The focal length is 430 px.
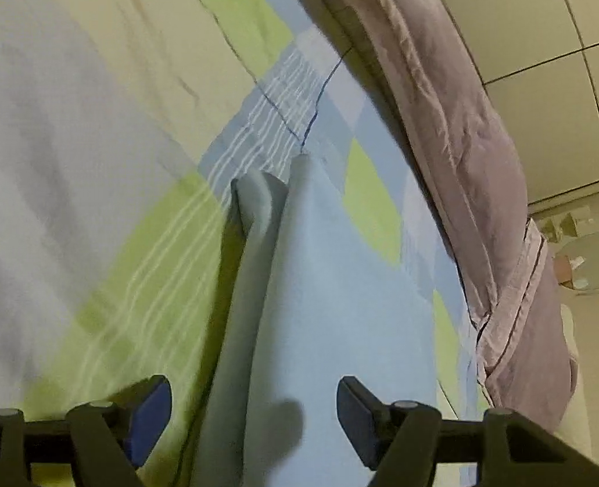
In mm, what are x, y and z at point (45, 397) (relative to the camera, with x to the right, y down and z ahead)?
(-81, 48, 112)

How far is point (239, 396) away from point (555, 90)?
2.50 metres

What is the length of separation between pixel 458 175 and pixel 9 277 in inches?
29.61

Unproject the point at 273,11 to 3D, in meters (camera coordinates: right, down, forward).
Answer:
(-0.024, -0.270, 0.446)

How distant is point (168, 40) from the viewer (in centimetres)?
24.8

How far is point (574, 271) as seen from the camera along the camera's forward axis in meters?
1.97

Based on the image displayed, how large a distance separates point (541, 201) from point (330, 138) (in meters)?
2.46

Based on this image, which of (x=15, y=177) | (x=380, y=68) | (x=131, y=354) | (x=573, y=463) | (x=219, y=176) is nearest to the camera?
(x=573, y=463)

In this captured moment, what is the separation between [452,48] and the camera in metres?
0.65

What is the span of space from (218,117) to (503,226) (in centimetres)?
73.9

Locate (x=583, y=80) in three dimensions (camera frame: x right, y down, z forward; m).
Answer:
(1.589, -0.942, 1.887)

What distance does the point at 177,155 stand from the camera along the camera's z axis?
220 mm

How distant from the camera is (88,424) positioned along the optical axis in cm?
8.1

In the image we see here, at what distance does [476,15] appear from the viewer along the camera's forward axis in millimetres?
1838

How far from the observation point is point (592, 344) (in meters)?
1.65

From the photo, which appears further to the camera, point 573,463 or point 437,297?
point 437,297

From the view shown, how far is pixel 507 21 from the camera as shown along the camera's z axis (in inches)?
71.28

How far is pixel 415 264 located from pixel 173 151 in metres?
0.47

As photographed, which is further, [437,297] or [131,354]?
[437,297]

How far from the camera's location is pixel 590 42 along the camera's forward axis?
1.74m

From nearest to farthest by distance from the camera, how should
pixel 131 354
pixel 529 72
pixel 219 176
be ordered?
pixel 131 354, pixel 219 176, pixel 529 72

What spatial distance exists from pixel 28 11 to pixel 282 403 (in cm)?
21.1

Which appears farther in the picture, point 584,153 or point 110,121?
point 584,153
